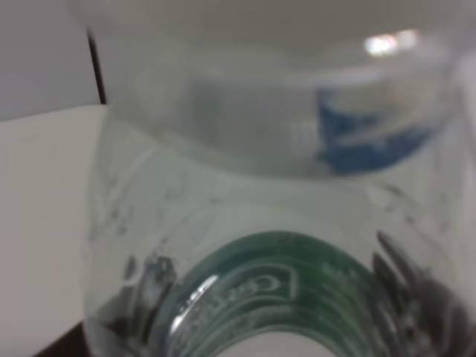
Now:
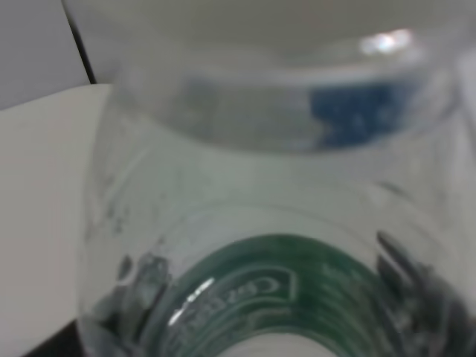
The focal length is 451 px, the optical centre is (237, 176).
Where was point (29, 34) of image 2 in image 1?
[43, 44]
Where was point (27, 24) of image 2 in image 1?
[42, 34]
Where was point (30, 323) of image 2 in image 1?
[23, 336]
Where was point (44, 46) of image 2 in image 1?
[55, 57]
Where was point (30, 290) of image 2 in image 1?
[26, 303]
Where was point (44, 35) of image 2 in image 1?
[57, 47]
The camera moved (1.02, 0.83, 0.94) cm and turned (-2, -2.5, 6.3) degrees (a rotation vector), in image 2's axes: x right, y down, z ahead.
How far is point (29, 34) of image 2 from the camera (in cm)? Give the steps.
Match in image 1: (43, 44)
Lens distortion: small
With the camera's turn undone = (43, 44) rotated by (2, 2.5, -6.3) degrees = (50, 50)
Shift in x = 50 - 29 = 21 px
Pixels from centre = 50 - 237 = -187 px
Depth = (focal length × move right - pixels from centre × move ahead) / shift = (451 × 1.02 - (-187) × 0.94) / 21 = (460.02 - (-175.78)) / 21 = 635.8 / 21 = 30.3 cm
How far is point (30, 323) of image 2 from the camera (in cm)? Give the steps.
Match in image 1: (23, 336)
Lens distortion: small
With the camera's turn undone = (23, 336) rotated by (2, 2.5, -6.3) degrees = (66, 336)
Shift in x = 66 - 30 = 36 px
Pixels from centre = 66 - 237 = -171 px
Depth = (focal length × move right - pixels from centre × move ahead) / shift = (451 × 1.02 - (-171) × 0.94) / 36 = (460.02 - (-160.74)) / 36 = 620.76 / 36 = 17.2 cm
